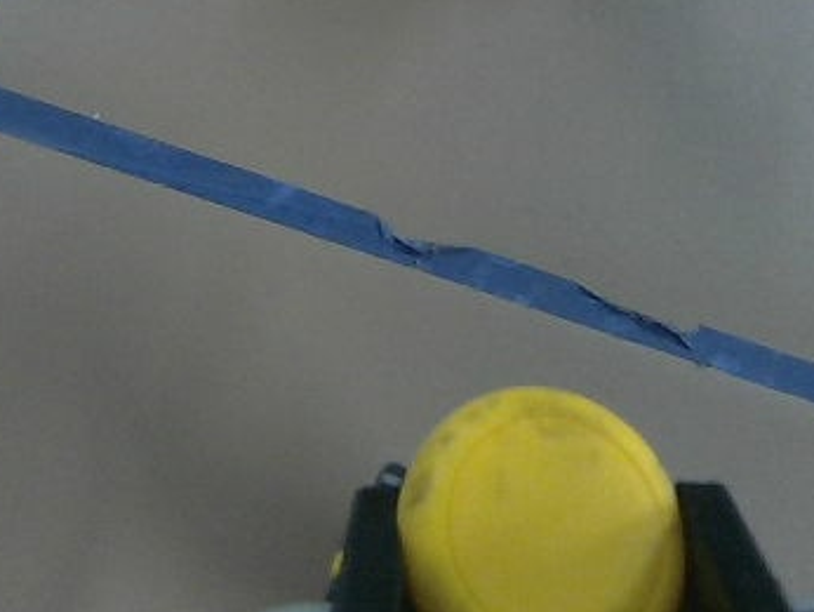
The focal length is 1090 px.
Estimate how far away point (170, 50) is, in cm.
25.8
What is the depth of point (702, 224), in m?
0.280
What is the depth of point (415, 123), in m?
0.268
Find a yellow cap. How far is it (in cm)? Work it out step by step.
Pixel: (535, 511)
Edges: (408, 567), (679, 522)
Size in the image = sqrt((679 - 408)^2 + (567 - 522)^2) = 275 px
Real size ≈ 3.7 cm
Distance = focal length * real size / size in the image = 1090 * 3.7 / 275 = 14.7 cm
